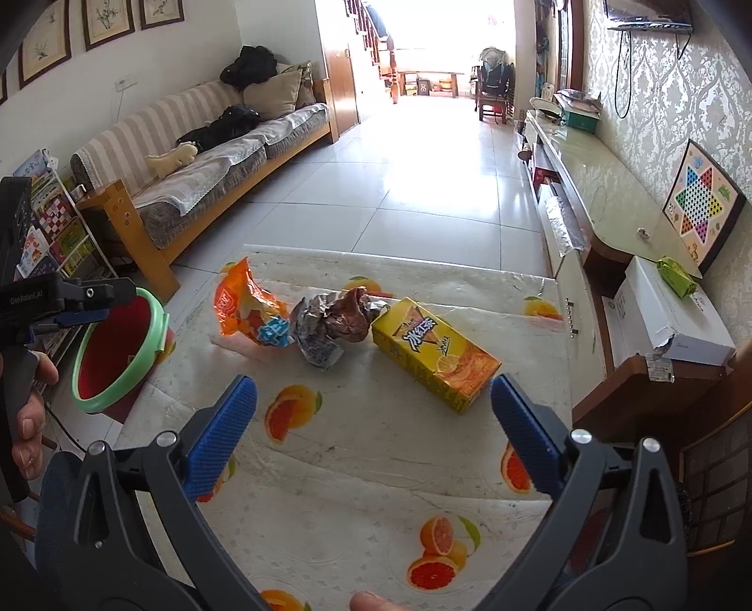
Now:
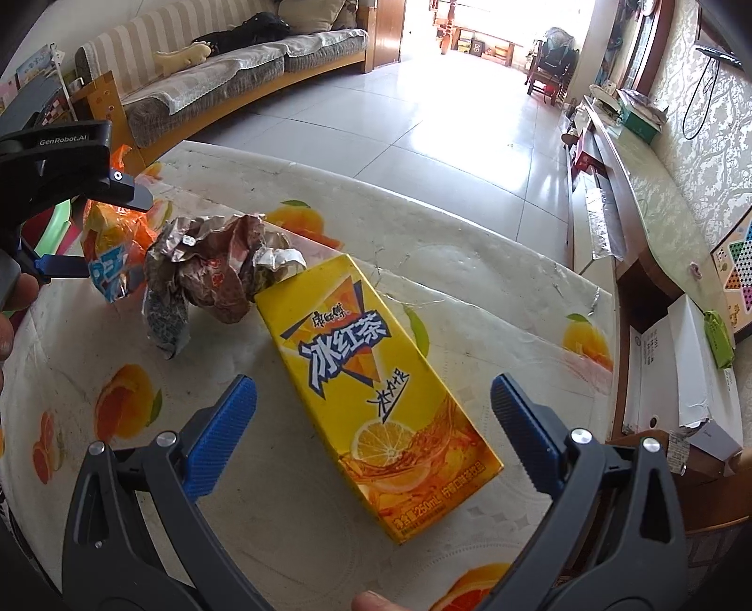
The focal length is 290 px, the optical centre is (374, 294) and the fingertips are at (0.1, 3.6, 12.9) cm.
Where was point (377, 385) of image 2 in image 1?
[438, 343]
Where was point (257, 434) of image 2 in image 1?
[385, 392]
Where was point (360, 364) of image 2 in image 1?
[429, 336]
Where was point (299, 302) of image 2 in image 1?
[395, 320]
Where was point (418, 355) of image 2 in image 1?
[452, 329]
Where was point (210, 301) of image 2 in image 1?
[349, 332]
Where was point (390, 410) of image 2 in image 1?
[446, 351]
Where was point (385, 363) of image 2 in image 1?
[438, 334]
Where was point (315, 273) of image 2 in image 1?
[396, 307]
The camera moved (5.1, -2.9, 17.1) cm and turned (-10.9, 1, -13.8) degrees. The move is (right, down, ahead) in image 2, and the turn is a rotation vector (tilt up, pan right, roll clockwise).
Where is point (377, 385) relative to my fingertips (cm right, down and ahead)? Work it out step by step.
Match in image 1: (438, 343)
Lens distortion: small
Without the rotation = (438, 343) rotated by (10.9, -1, 13.8) degrees = (425, 301)
Parallax in y = 301 - 385 = -84 px
Pixels from centre = 301 - 294 = 7 px
Depth = (focal length * move down - pixels from centre * move ahead) / parallax = (290 * (-2.9) - 7 * 17.1) / (-84) = (-841 - 119.7) / (-84) = -960.7 / (-84) = 11.4 cm
Right of the camera = (x - centre x) * depth / focal length = (377 - 374) * 11.4 / 290 = 0.1 cm
Down from the camera = (y - centre y) * depth / focal length = (385 - 294) * 11.4 / 290 = 3.6 cm
Offset = (right, down, depth) - fingertips = (0.1, 3.6, 11.4) - (0.1, 3.6, 12.9) = (0.0, 0.0, -1.5) cm
Would the fingertips close on that exact spot? yes
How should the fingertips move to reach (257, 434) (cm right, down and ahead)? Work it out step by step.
Match in image 1: (385, 392)
Lens distortion: too large to triangulate
Depth ≈ 13.1 cm
Right of the camera ≈ -6.2 cm
Down from the camera ≈ 7.4 cm
Offset = (right, down, depth) - fingertips = (-6.2, 7.4, 13.1) - (0.1, 3.6, 12.9) = (-6.3, 3.8, 0.2) cm
Would the fingertips close on that exact spot? no
